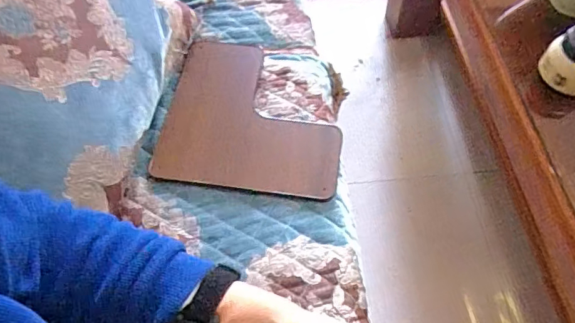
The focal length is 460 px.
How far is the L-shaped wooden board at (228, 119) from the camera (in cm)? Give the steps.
Endpoints: (164, 120), (342, 144)
Real size ~ 28.2 cm
Size in the image = sqrt((342 - 164)**2 + (144 - 120)**2) = 180 px
Depth = focal length * real size / size in the image = 460 * 28.2 / 180 = 72.1 cm
